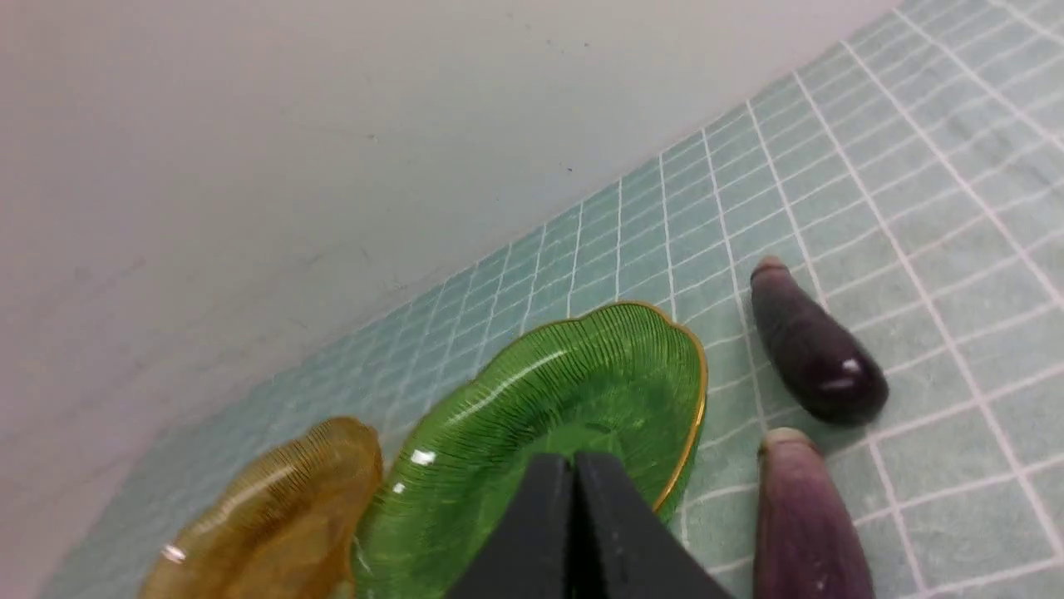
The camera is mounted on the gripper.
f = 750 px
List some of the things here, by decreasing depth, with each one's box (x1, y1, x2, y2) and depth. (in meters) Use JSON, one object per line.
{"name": "green plate", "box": [352, 302, 707, 599], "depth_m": 0.495}
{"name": "purple eggplant", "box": [751, 256, 889, 425], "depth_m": 0.352}
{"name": "purple eggplant", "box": [753, 428, 874, 599], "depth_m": 0.285}

